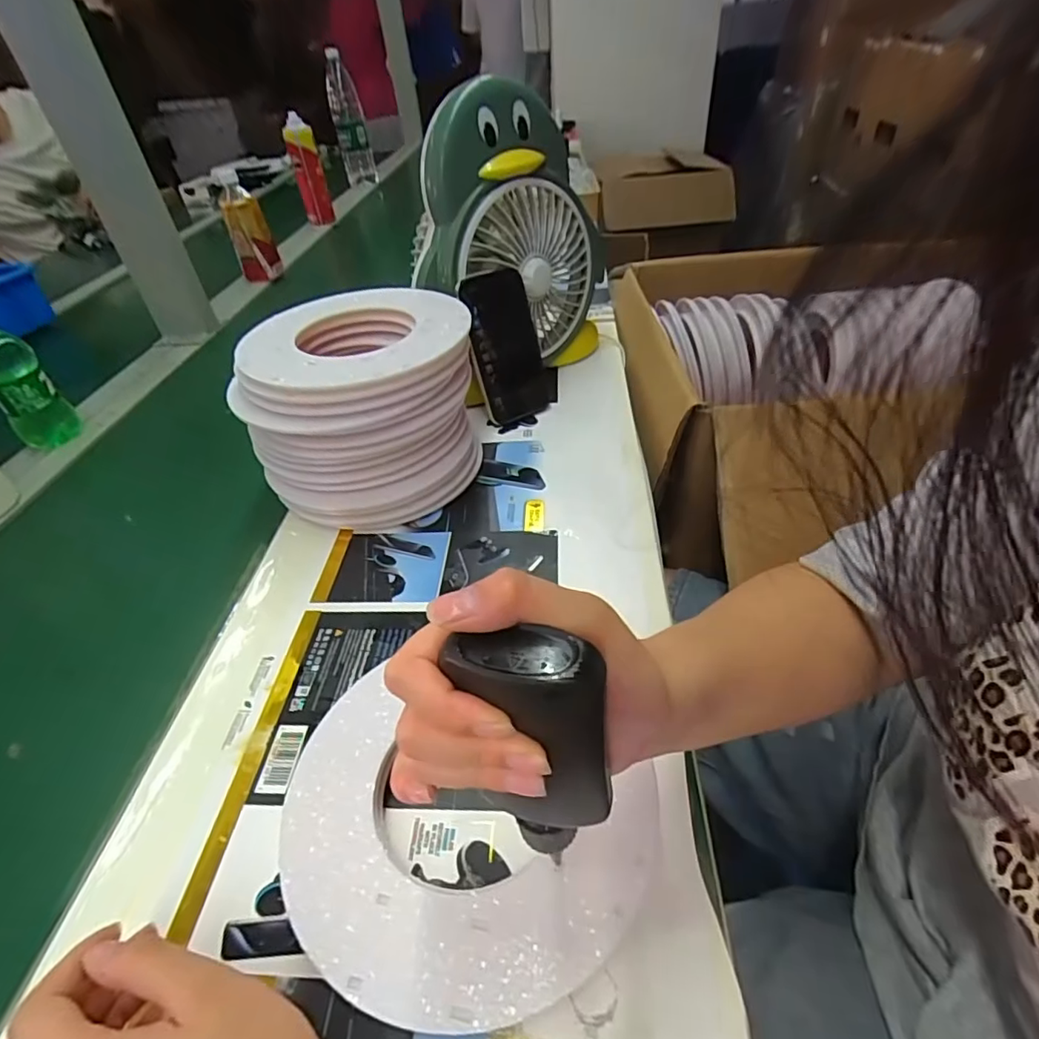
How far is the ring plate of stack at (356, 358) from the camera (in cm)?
46.0
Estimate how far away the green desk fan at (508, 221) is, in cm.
60.8
